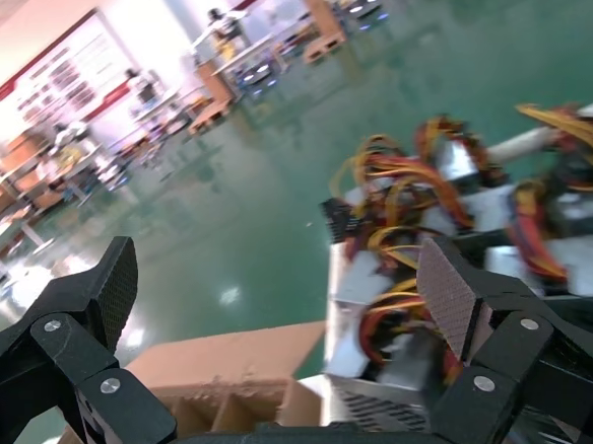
Operator: how much deeper in the frame is the surface at (x=137, y=131) than the surface at (x=584, y=144)
(Unit: metres) Leave out the unit.
Robot: 7.38
Operator: How far from the camera would you say the surface at (x=148, y=15) is in metres? Leave out the unit.
Robot: 7.07
Operator: the surface at (x=256, y=40) or the surface at (x=497, y=193) nearer to camera
Robot: surface at (x=497, y=193)
Operator: How far is the surface at (x=139, y=62) from where the picture was taken in metres? Leave out the unit.
Robot: 7.31
Operator: From where this photo was taken, how far away is the surface at (x=174, y=42) in metres? Leave out the unit.
Robot: 7.23
Operator: The surface at (x=584, y=144) and the surface at (x=139, y=62): distance in metres? Leave out the unit.
Robot: 7.99
